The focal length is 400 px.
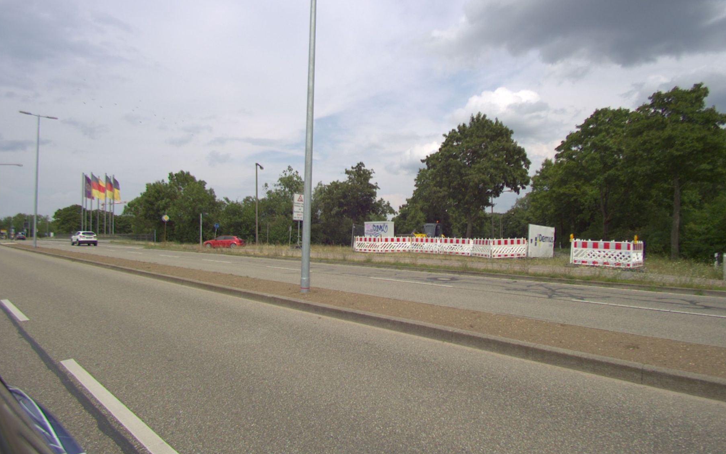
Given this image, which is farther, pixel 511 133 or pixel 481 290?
pixel 511 133

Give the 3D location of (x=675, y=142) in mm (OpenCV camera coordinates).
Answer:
(20480, -5350, 26146)

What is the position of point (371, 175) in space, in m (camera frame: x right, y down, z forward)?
(0.97, -5.94, 48.01)

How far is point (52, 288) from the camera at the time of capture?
10873 millimetres

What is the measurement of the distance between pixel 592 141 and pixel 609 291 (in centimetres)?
3146

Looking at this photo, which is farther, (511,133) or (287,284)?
(511,133)

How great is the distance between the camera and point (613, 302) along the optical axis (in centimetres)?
854

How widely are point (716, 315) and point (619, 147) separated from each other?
3326 cm

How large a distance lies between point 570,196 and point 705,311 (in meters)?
47.4

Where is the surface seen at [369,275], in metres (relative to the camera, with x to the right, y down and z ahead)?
(0.25, 1.68, 14.35)

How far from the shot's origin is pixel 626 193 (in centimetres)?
3991

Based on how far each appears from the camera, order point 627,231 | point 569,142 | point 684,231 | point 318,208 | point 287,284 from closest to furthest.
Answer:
point 287,284 < point 684,231 < point 627,231 < point 569,142 < point 318,208

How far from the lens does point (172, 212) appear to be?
51383 mm

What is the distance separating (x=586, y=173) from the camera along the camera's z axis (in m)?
41.6

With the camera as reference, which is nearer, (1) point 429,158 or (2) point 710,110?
(2) point 710,110

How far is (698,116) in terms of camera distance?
26.6m

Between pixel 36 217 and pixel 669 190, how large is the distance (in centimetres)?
4899

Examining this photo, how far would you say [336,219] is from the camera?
50.4 m

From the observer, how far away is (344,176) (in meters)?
49.6

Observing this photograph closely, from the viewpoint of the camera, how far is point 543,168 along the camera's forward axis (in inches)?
2513

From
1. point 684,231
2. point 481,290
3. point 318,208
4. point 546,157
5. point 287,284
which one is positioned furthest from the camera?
point 546,157

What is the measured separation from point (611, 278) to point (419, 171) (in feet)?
182

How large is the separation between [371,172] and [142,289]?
128ft
